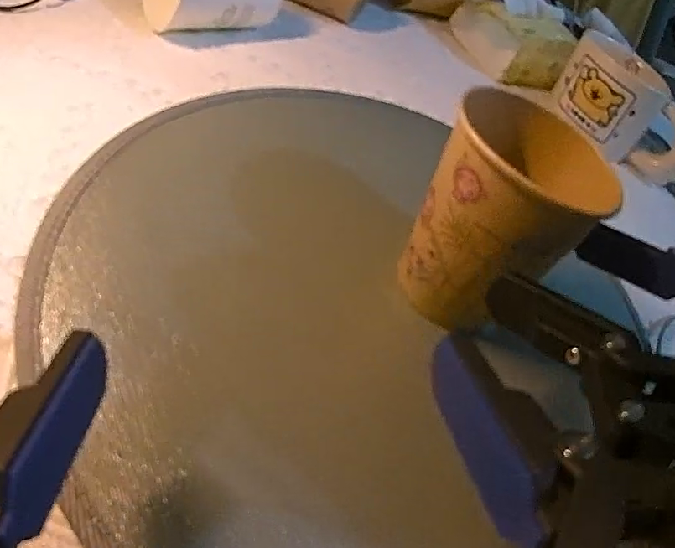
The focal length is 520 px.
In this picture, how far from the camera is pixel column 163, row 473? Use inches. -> 5.5 inches.
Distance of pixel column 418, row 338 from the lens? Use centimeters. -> 20.9 centimeters.
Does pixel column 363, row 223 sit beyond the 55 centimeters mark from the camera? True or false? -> False.
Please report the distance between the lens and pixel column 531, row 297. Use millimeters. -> 159 millimeters.
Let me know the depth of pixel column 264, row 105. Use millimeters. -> 277 millimeters.
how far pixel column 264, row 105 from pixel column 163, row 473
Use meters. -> 0.208 meters.
